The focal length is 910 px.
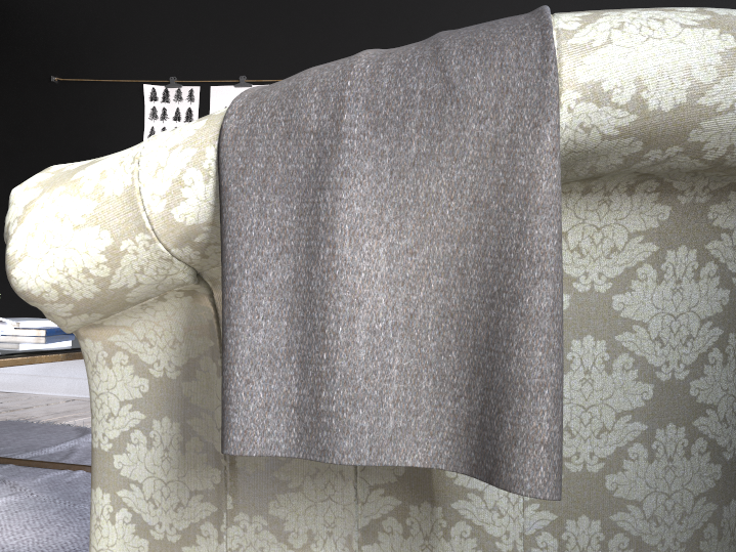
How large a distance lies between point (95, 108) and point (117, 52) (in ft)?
1.31

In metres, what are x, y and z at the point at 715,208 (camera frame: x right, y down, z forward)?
(0.45, -0.09, 1.17)

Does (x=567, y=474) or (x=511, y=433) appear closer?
(x=511, y=433)

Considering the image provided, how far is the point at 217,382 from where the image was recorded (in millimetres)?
1302

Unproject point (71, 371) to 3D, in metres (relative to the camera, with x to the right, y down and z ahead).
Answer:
(-1.99, 0.64, 6.18)

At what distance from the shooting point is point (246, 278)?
1.03 metres

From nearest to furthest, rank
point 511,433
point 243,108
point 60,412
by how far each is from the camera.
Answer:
point 511,433
point 243,108
point 60,412

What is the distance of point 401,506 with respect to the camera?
1.23 metres

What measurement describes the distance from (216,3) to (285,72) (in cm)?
69

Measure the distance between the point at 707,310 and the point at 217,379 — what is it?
68 cm

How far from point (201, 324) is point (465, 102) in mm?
520

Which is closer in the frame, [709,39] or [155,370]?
[709,39]

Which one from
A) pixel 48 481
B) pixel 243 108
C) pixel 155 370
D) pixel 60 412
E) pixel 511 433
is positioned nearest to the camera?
pixel 511 433

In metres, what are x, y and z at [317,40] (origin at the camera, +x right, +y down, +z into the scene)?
(-0.31, -1.48, 5.71)

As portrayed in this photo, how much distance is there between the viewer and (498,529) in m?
1.20

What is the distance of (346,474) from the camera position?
1.25 metres

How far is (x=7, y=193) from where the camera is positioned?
252 inches

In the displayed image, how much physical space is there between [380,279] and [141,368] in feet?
1.60

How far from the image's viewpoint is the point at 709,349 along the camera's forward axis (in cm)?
121

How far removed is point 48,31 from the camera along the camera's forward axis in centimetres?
633

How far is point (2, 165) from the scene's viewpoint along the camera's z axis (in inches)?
253

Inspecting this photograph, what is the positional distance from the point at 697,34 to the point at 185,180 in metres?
0.61

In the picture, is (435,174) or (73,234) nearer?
(435,174)
